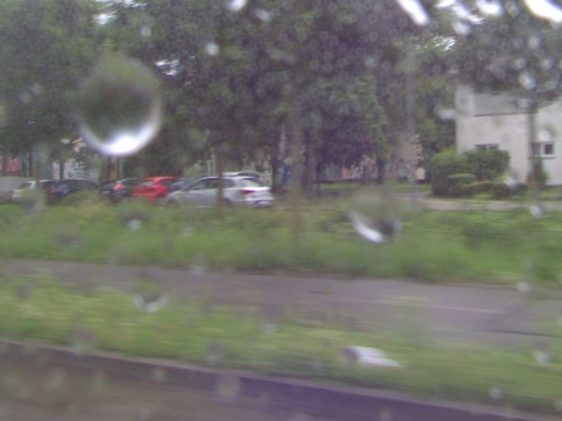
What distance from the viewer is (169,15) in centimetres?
2182

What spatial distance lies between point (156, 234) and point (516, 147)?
30841mm

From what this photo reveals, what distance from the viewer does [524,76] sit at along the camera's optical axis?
17759mm

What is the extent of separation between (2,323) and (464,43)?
14.6m

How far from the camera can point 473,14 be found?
62.6ft

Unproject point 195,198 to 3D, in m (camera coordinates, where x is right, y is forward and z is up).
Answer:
(-3.01, 28.59, 0.44)

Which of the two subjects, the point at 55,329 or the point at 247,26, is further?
the point at 247,26

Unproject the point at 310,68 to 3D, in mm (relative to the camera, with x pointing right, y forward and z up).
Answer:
(475, 12031, 2098)

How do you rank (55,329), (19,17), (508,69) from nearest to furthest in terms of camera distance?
(55,329)
(19,17)
(508,69)

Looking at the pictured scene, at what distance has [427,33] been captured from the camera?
11414mm

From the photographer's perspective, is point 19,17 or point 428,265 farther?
point 19,17

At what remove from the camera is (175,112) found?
2282cm

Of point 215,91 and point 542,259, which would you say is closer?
point 542,259

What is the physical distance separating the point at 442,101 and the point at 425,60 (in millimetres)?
51575

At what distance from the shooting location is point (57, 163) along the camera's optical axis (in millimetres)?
64146

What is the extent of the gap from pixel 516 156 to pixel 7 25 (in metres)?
30.4

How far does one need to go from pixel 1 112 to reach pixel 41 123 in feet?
4.94

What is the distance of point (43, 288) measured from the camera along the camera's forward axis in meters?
8.25

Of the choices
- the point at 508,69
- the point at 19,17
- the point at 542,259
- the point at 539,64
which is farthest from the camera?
the point at 508,69

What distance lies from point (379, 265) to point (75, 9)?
34.1 feet

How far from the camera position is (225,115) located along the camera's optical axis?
2327cm

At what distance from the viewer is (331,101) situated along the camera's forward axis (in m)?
34.7

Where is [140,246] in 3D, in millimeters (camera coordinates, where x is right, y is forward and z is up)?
(-2410, 13961, -604)
